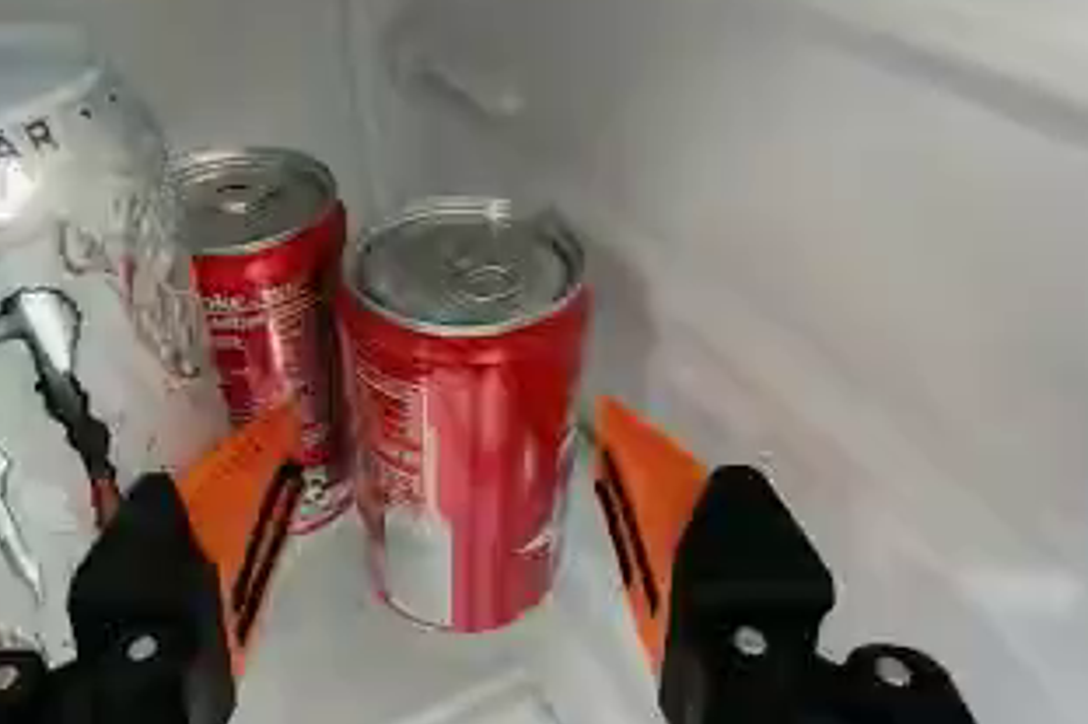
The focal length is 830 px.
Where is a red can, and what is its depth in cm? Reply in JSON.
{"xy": [463, 292], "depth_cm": 17.7}
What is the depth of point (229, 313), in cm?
19.7
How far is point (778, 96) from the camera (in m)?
0.167
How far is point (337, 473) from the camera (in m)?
0.246
